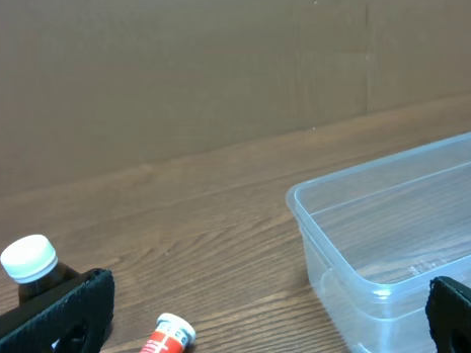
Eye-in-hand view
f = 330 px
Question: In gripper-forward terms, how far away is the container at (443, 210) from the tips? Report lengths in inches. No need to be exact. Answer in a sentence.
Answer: That'd be 9 inches.

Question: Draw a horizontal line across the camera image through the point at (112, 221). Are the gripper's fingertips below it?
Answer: Yes.

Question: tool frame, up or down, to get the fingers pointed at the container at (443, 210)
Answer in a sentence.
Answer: Move down.

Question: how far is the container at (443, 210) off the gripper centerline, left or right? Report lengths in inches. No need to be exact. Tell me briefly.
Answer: Maybe 7 inches to the right.

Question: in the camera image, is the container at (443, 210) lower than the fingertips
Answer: No.

